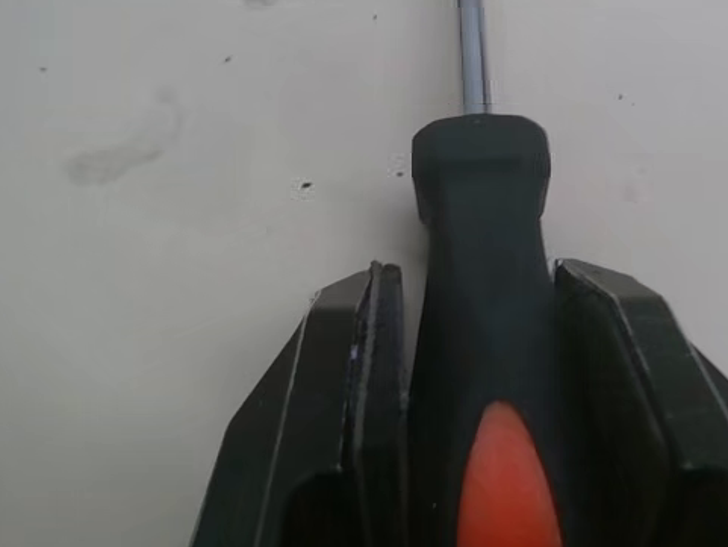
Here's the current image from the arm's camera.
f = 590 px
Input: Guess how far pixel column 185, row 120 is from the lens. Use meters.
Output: Approximately 0.128 meters
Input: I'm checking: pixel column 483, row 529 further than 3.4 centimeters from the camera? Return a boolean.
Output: True
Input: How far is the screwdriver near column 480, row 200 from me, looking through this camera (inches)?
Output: Approximately 3.6 inches
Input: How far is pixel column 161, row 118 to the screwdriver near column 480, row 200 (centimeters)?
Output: Approximately 7.5 centimeters
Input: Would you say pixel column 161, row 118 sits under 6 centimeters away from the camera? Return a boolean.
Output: False
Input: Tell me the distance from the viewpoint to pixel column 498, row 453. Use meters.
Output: Approximately 0.071 meters
